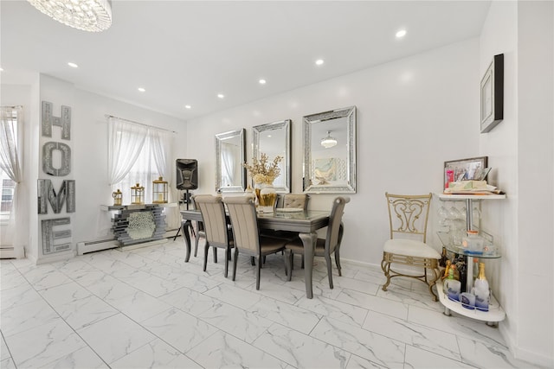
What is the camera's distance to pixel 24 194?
3.44 metres

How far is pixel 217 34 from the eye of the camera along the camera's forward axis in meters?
2.37

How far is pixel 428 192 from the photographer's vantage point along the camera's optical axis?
2582mm

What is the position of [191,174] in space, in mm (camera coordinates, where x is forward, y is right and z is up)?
(4746, -1895, 212)

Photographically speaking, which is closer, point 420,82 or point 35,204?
point 420,82

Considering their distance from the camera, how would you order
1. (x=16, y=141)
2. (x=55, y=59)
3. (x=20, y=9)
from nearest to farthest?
(x=20, y=9)
(x=55, y=59)
(x=16, y=141)

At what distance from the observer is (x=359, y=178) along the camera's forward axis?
9.98 feet

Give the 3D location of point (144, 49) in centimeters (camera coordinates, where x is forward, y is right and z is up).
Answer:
(262, -162, 166)

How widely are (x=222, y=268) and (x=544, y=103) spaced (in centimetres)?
335

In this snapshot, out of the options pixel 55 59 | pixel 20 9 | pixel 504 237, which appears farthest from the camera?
pixel 55 59

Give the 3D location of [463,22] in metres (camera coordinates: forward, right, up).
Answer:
(2.18, 1.91, 1.66)

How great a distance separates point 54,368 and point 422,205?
345cm

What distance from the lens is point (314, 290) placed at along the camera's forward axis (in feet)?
7.40

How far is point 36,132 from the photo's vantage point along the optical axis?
3203 millimetres

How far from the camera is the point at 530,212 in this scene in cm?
134

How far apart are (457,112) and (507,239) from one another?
5.21ft

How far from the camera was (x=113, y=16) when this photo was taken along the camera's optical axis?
2.10 meters

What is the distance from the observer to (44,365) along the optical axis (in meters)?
1.30

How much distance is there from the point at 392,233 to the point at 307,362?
6.44 ft

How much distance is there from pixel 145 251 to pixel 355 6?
4.56 metres

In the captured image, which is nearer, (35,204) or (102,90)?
(35,204)

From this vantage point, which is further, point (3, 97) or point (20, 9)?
point (3, 97)

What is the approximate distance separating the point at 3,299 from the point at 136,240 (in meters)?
1.93
